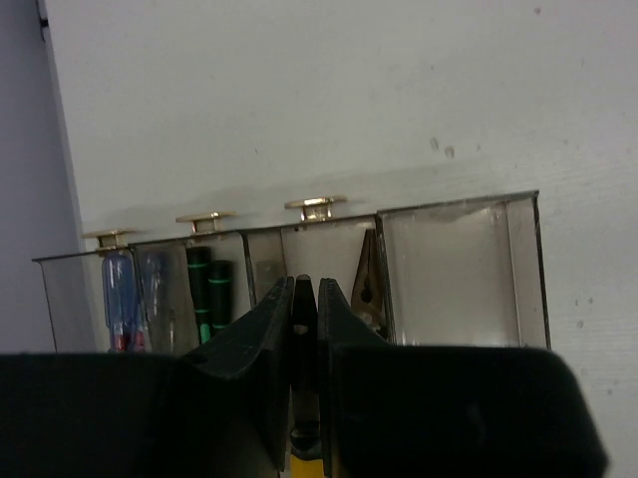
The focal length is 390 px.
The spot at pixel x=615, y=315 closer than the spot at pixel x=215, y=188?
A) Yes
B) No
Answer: A
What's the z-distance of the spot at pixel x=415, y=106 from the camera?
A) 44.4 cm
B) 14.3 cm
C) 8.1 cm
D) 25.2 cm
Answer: D
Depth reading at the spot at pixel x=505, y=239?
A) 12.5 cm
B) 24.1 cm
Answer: B
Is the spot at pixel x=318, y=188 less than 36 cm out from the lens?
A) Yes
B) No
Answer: A
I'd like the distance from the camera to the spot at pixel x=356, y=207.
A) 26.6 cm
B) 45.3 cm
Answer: A
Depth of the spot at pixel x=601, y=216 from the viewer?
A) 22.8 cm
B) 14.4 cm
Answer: A
